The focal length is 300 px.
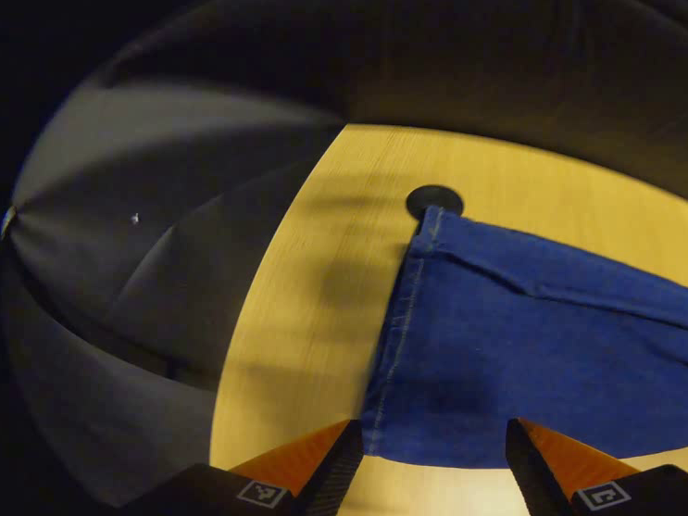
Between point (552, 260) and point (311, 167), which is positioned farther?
point (311, 167)

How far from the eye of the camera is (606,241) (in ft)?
0.578

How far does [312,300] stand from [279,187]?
141 mm

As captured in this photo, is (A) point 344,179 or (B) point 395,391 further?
(A) point 344,179

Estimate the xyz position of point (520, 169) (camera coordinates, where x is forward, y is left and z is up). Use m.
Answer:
(0.231, -0.157, 0.102)

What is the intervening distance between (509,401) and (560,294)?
0.093 m

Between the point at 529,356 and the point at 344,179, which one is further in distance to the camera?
the point at 344,179

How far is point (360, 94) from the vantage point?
23.2 cm

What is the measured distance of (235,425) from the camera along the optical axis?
17.9 cm

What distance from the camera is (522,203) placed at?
0.700 ft

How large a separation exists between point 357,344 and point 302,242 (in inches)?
4.03

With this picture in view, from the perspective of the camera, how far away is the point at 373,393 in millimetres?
167

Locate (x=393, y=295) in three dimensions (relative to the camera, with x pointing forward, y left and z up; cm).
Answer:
(19.8, -3.3, -2.9)

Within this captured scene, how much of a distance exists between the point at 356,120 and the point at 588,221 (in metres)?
0.253

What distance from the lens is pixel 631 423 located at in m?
0.102

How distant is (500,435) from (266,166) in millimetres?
323

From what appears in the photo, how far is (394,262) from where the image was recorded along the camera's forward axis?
0.696 ft

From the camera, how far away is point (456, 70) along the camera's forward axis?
0.559 ft

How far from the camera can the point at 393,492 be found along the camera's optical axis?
0.134m

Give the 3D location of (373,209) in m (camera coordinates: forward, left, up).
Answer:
(0.240, -0.023, 0.045)

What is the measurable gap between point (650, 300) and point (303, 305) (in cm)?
27.6
